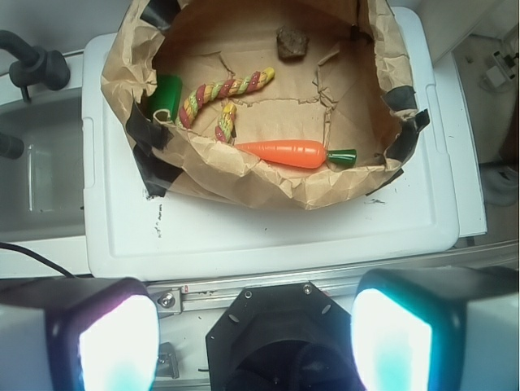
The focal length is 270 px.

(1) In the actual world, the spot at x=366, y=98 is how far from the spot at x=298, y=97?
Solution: 7.3 centimeters.
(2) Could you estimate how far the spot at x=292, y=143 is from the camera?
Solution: 27.8 centimeters.
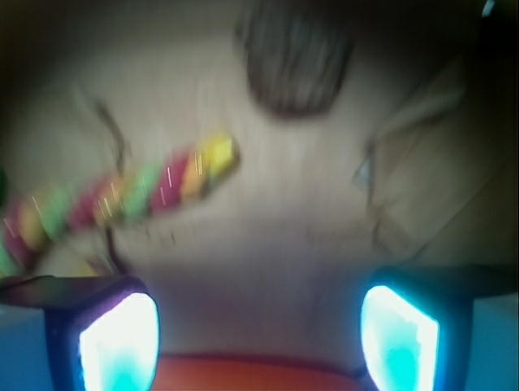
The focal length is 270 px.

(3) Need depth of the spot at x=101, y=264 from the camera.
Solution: 11.6 centimeters.
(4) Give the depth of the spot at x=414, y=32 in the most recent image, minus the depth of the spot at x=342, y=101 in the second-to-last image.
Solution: -19.2 centimeters.
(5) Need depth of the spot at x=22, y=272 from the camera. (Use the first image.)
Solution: 31.3 centimeters.
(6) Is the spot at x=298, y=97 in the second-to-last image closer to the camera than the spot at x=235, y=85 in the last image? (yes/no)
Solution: No.
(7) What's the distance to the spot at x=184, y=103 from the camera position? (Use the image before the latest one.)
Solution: 29.0 centimeters.
